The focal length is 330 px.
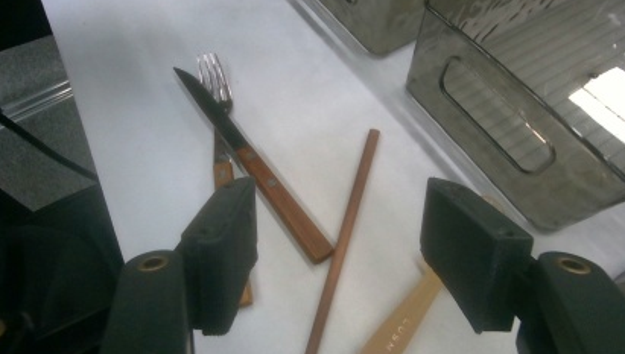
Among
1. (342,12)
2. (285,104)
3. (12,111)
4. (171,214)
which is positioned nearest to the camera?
(171,214)

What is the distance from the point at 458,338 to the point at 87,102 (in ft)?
1.08

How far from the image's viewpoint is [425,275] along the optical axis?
197 millimetres

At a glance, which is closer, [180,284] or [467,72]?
[180,284]

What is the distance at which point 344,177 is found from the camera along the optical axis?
0.24 meters

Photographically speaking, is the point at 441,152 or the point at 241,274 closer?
the point at 241,274

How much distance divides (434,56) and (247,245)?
190 millimetres

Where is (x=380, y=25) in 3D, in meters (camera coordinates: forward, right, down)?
(0.253, 0.052, -0.116)

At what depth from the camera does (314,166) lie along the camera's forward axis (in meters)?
0.24

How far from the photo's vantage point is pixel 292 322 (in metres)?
0.20

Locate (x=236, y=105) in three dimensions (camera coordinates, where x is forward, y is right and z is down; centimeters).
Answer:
(27.0, -6.2, -5.9)

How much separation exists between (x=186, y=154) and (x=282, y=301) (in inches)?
5.20

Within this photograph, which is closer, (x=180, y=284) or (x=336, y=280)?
(x=180, y=284)

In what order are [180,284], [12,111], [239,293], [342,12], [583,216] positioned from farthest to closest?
[12,111] > [342,12] > [583,216] > [239,293] > [180,284]

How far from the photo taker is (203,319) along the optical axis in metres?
0.07

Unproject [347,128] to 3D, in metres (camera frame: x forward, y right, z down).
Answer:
(0.255, 0.027, -0.037)

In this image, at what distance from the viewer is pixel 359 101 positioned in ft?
0.87

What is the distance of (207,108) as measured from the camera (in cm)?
26.1

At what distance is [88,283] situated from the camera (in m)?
0.26

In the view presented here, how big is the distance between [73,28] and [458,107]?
360 millimetres

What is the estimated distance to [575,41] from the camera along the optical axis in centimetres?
27.7

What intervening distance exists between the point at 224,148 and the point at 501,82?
0.18 meters

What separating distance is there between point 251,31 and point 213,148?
12.8 cm
